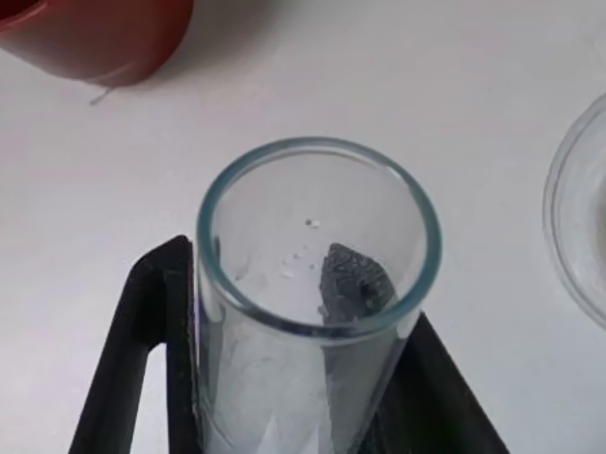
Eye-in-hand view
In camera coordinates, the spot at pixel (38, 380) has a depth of 36 centimeters.
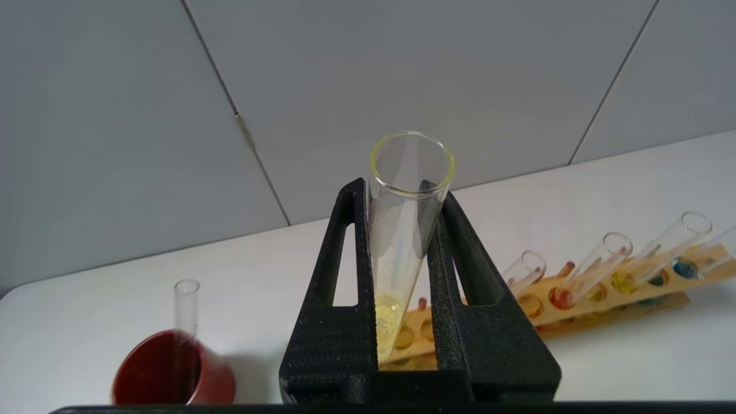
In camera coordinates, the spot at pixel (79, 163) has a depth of 36 centimeters.
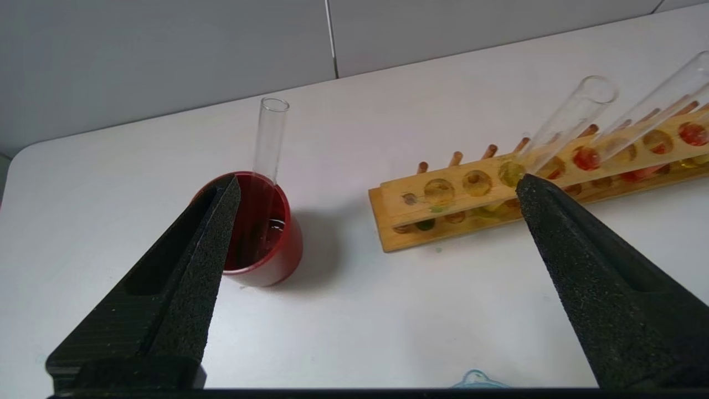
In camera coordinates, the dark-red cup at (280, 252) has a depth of 27 centimeters.
